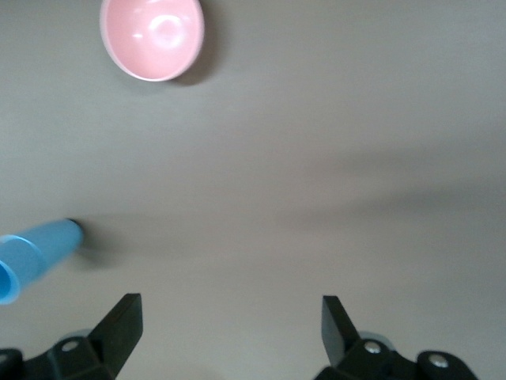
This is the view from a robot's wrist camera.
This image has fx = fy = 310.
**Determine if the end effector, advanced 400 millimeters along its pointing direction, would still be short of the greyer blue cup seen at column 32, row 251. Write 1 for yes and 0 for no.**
0

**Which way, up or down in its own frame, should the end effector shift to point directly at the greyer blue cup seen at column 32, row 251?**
down

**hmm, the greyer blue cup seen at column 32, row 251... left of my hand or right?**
left

